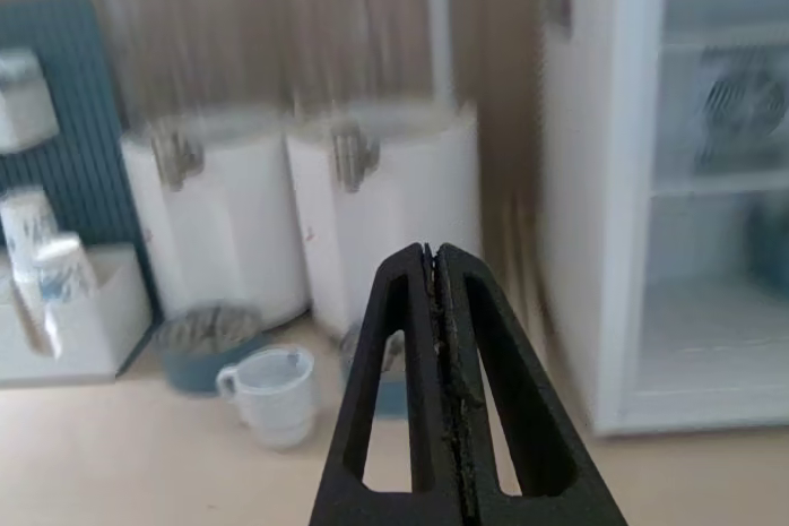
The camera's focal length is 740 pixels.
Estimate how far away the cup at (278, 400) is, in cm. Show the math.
Actual size ≈ 9.7 cm
Opposite edges: (256, 353), (298, 444)
Size in the image = √((298 − 256)² + (444 − 353)²) = 100 px
Distance from the camera = focal length × actual size / size in the image = 740 × 9.7 / 100 = 71.8 cm
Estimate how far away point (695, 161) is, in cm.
73.9
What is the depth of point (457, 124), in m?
0.75
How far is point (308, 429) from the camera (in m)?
0.69
